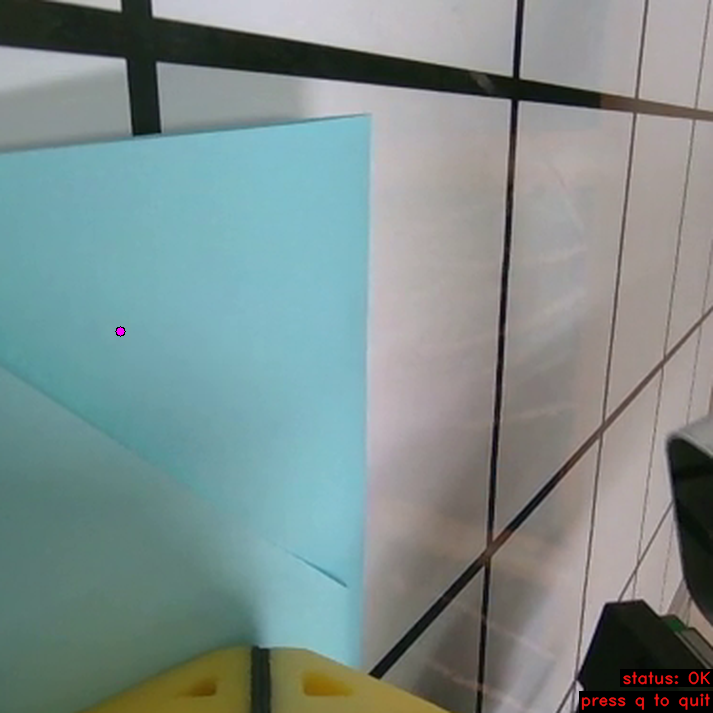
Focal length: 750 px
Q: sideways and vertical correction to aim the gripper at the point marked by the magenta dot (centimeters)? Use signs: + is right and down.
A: [-1.4, -4.6]
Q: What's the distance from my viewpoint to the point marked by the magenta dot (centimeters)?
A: 7.4
